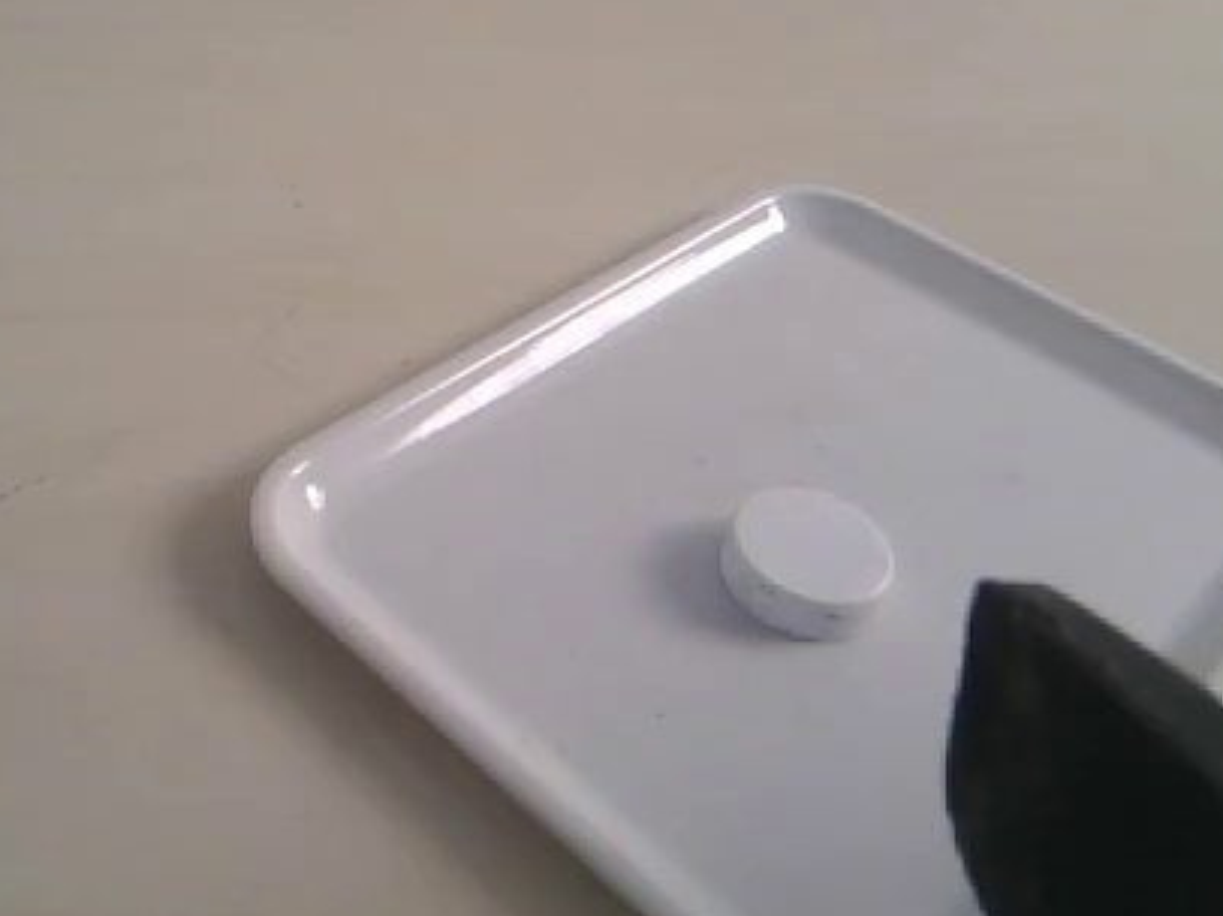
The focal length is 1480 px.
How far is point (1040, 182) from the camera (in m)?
0.550
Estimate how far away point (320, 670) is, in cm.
33.6
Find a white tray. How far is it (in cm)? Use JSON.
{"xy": [504, 531], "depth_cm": 37.5}
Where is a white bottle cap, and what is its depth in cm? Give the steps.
Location: (805, 561)
Endpoints: (731, 525), (877, 598)
Size in pixels = √((877 - 731)² + (598 - 525)²) = 163 px
Physical size ≈ 3.7 cm
Distance = focal length × physical size / size in pixels = 1480 × 3.7 / 163 = 33.6 cm
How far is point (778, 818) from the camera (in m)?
0.314
